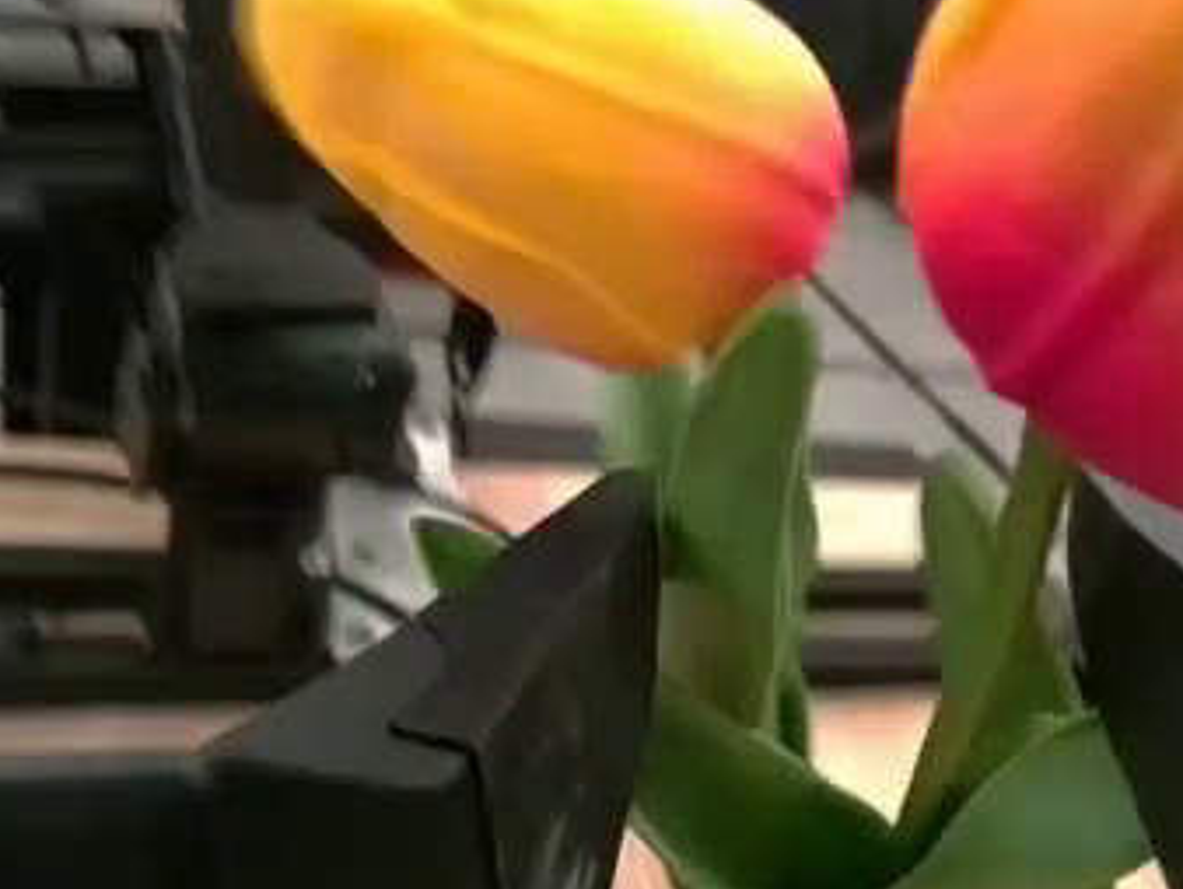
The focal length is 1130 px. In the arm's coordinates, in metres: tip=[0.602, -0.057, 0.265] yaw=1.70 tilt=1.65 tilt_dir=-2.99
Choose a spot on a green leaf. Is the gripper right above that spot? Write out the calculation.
Green leaf: pixel (1044, 841)
Spot straight below the gripper: (818, 708)
Gap right in the picture ≈ 0.021 m
Gap up in the picture ≈ -0.012 m
Picture right, in the arm's axes = (cos(yaw), sin(yaw)) = (cos(1.70), sin(1.70)) = (-0.129, 0.992)
Picture up, in the arm's axes = (-sin(yaw), cos(yaw)) = (-0.992, -0.129)
Move = gap right * picture right + gap up * picture up = 0.021 * (-0.129, 0.992) + (-0.012) * (-0.992, -0.129) = (0.009, 0.022) m
New position = tip + move = (0.602, -0.057) + (0.009, 0.022) = (0.611, -0.035) m
Length of the move = sqrt(0.009^2 + 0.022^2) = 0.024 m
Lined up (within 0.02 m)? 0.024 >= 0.02, so no
